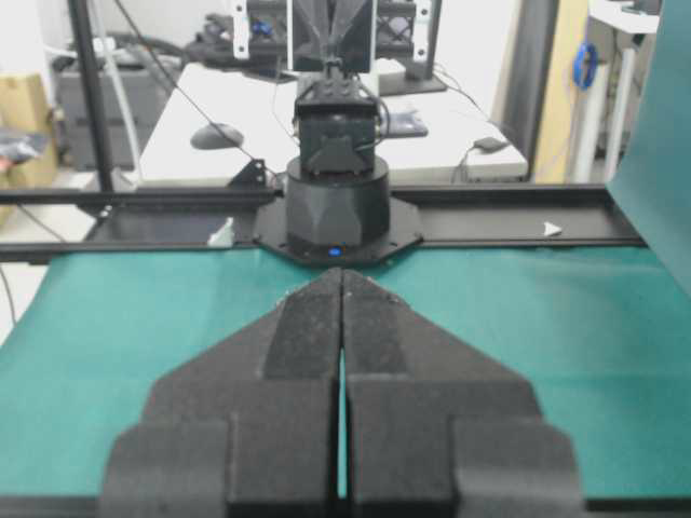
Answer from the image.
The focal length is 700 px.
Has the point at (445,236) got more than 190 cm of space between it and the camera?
no
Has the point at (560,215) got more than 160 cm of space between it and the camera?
no
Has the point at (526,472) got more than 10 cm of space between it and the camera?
no
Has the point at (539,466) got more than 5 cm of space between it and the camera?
yes
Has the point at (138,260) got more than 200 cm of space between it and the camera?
no
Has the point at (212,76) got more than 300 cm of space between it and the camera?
no
